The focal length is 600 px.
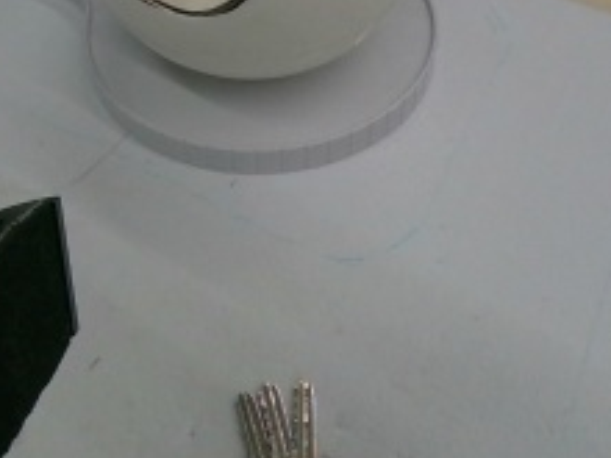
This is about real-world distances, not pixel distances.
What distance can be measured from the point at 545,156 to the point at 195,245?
0.154 metres

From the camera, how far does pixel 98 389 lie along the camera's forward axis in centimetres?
20.4

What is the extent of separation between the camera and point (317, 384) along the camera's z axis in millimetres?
208

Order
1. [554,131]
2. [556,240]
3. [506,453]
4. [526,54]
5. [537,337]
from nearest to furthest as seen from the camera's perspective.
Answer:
[506,453], [537,337], [556,240], [554,131], [526,54]

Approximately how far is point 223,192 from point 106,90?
7.1cm

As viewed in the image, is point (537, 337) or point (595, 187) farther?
point (595, 187)

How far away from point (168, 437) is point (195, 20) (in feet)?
0.455

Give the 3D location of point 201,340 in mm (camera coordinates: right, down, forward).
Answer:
(-37, 39, 215)

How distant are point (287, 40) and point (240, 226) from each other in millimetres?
74

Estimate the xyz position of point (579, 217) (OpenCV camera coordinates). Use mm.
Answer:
(110, -5, 247)

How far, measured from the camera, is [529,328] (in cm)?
22.2

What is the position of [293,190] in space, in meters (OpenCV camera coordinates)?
(-0.005, -0.016, 0.250)

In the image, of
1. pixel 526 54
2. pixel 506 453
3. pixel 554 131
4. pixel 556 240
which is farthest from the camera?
pixel 526 54

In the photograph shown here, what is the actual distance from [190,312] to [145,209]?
4.9cm

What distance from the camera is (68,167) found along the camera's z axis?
0.824ft

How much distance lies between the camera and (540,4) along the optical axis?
1.040ft

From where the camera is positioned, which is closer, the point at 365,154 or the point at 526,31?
the point at 365,154

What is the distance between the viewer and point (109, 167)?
252mm

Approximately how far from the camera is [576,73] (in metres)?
0.291

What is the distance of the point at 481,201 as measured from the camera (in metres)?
0.250

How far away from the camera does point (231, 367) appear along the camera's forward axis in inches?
8.27

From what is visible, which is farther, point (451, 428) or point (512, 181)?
point (512, 181)
